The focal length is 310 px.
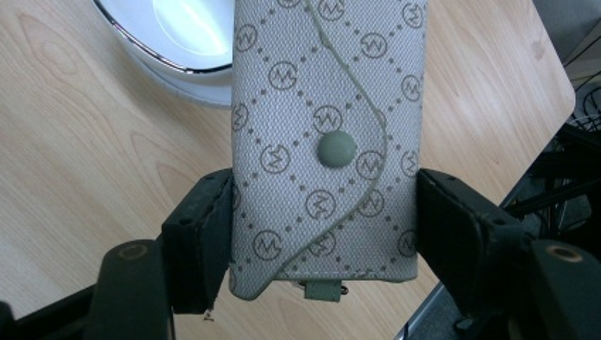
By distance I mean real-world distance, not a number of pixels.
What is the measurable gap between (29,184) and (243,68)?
0.651 feet

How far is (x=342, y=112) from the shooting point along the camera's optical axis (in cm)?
8.7

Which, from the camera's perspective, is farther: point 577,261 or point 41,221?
point 41,221

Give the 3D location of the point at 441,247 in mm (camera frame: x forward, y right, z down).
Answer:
(80, 37, 20)

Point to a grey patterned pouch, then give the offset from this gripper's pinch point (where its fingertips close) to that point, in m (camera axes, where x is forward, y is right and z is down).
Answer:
(326,135), offset (-0.026, -0.001, -0.016)

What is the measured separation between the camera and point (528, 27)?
37.5cm

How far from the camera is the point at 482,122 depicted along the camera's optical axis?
1.135 feet

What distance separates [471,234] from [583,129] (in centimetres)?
134.1

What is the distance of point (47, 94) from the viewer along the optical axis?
0.203m

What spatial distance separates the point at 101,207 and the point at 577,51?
1720mm

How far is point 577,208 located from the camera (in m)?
1.178

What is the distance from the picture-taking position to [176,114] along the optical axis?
232 millimetres

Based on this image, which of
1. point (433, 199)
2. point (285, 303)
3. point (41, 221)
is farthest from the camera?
point (285, 303)

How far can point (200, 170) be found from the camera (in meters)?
0.237

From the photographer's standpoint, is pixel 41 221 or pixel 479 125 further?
pixel 479 125

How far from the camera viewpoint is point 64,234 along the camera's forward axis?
20.4 cm

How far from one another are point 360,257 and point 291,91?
0.168 feet

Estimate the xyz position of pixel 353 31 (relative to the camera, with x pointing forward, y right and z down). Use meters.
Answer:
(0.087, 0.015, -0.039)
